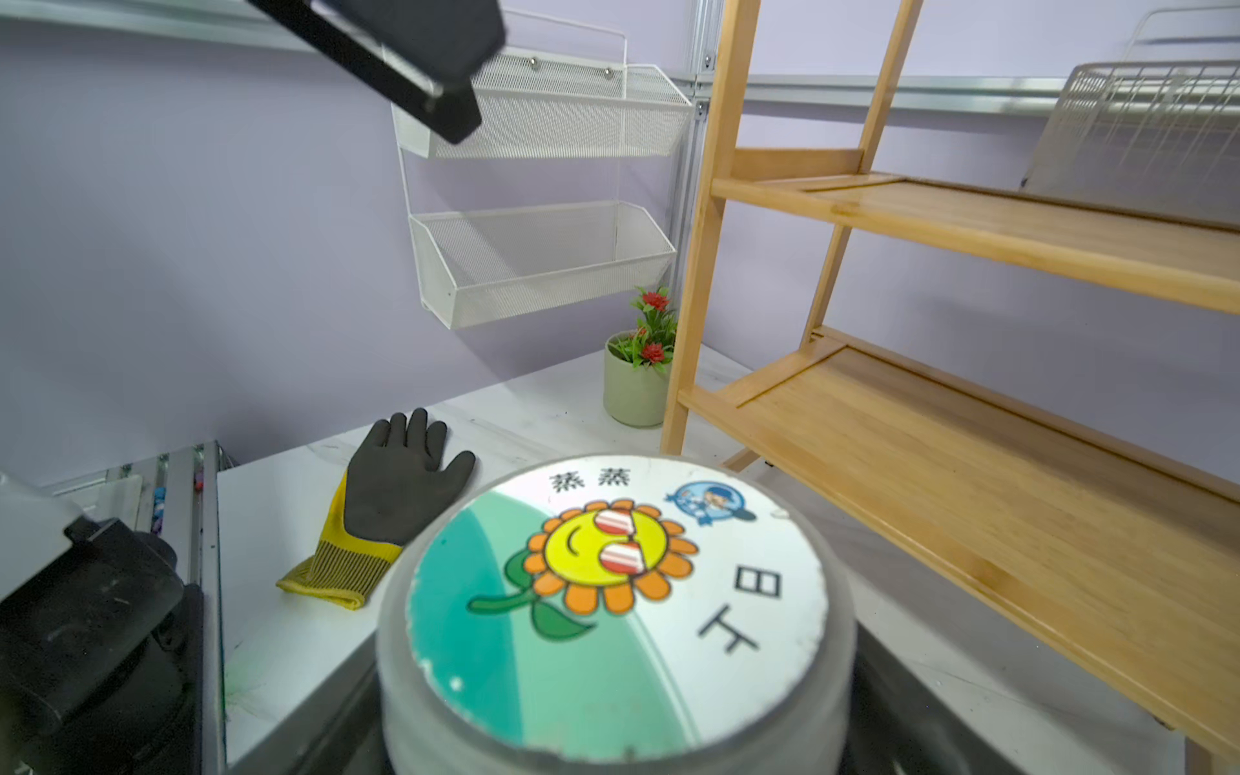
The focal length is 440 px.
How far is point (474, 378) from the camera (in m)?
0.676
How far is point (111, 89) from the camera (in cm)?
36.7
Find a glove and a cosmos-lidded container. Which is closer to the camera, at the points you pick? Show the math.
Glove: pixel (394, 493), depth ≈ 44.3 cm
Cosmos-lidded container: pixel (617, 615), depth ≈ 6.5 cm
Depths: 6.5 < 44.3
Answer: cosmos-lidded container
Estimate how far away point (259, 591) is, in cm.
36.8
